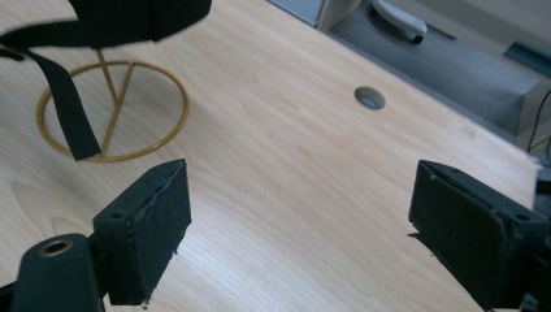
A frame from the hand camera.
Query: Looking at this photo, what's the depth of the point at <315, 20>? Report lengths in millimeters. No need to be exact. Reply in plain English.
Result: 1488 millimetres.
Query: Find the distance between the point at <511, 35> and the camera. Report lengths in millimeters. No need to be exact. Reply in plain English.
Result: I'd say 1076 millimetres.
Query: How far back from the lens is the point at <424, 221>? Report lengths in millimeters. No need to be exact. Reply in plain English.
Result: About 88 millimetres.
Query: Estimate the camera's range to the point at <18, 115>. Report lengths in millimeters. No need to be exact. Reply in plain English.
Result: 301 millimetres, roughly.
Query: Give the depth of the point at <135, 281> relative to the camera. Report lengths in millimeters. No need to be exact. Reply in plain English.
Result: About 64 millimetres.
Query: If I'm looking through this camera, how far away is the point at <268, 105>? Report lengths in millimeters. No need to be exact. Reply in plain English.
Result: About 376 millimetres from the camera.
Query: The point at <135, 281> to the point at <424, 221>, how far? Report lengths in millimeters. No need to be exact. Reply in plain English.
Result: Roughly 82 millimetres.
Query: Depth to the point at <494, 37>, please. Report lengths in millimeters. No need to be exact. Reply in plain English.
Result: It's 1107 millimetres away.
